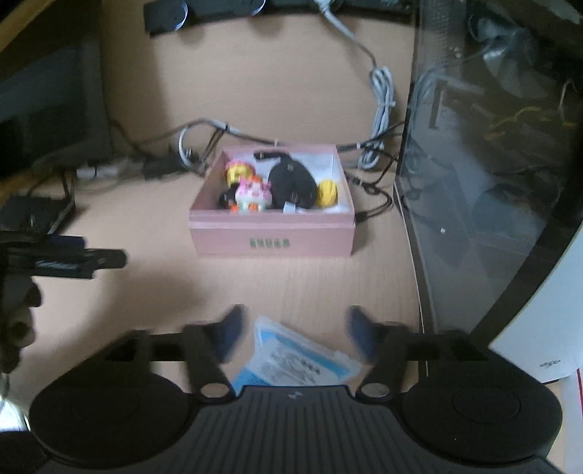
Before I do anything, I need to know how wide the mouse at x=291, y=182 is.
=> Approximately 6.3 centimeters
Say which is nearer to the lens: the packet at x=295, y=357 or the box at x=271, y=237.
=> The packet
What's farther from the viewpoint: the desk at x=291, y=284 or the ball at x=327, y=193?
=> The ball
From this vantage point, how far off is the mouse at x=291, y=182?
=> Approximately 35.4 centimeters
